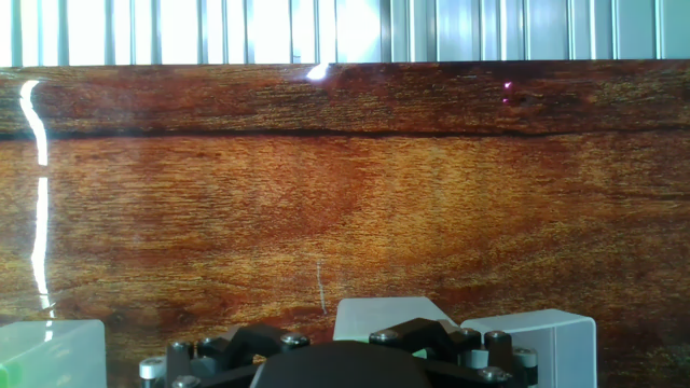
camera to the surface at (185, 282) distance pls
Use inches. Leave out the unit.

16.7

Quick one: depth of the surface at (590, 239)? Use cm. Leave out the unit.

43.3

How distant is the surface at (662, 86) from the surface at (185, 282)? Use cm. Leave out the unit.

45.5

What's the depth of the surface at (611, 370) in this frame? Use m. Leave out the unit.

0.432

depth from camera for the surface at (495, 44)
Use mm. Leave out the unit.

435

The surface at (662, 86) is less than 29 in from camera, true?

Yes.

